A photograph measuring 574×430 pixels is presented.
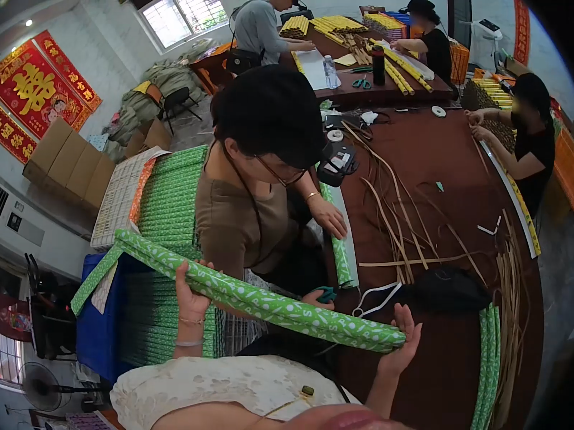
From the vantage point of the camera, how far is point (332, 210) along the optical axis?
2.320 feet

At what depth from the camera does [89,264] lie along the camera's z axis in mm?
880

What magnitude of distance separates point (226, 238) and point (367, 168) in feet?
1.966

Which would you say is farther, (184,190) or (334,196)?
(184,190)

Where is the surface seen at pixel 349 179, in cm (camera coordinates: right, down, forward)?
(23.6, -13.2, 79.5)

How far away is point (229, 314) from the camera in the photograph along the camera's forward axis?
3.599 feet

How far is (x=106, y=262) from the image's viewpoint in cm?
73.7

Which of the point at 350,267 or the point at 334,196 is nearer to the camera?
the point at 350,267

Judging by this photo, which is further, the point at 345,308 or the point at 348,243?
the point at 348,243

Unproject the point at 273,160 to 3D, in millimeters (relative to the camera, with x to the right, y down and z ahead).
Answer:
(-23, -95, 373)

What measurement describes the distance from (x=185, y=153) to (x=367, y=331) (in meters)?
1.249

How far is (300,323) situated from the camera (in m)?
0.371

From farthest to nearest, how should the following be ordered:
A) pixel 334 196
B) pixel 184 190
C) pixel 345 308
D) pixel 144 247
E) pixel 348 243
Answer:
1. pixel 184 190
2. pixel 334 196
3. pixel 348 243
4. pixel 345 308
5. pixel 144 247

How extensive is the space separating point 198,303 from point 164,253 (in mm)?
137

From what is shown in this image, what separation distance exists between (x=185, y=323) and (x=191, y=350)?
0.198 feet

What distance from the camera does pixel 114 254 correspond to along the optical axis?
75.6 centimetres

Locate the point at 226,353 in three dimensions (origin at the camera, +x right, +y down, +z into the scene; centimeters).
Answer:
(-29.2, 71.5, 93.9)

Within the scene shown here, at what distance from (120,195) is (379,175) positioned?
4.404ft

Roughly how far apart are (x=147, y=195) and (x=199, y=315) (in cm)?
98.8

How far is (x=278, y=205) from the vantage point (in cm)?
66.0

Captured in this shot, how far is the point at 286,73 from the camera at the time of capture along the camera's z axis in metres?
0.308

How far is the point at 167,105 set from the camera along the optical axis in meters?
2.408

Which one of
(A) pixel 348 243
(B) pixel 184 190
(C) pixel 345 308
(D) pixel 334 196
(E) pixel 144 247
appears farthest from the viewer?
(B) pixel 184 190
